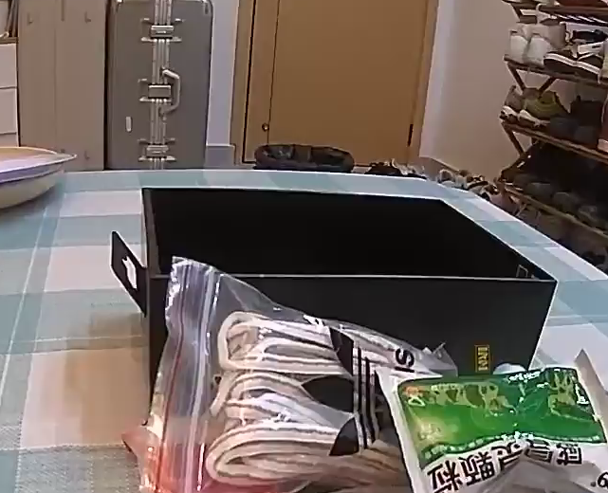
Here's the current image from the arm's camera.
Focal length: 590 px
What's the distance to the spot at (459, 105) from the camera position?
The z-distance from the camera to the spot at (459, 105) is 2.60 m.
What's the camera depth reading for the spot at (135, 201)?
The range from the camera to the spot at (135, 201) is 0.52 m.
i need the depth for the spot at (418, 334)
The camera's distance to the spot at (418, 334) comes out to 0.23 m.
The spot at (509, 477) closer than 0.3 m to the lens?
Yes.
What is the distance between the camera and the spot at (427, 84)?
Along the camera's viewing axis, the spot at (427, 84) is 2.76 m out.
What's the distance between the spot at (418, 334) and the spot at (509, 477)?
Measured point to point, the spot at (418, 334) and the spot at (509, 477) are 0.09 m apart.
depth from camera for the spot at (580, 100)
Along the camera's viewing axis, the spot at (580, 100) is 1.71 m out.
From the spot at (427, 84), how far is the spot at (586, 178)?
As the crow flies, the spot at (427, 84) to the spot at (586, 178) is 1.21 m.
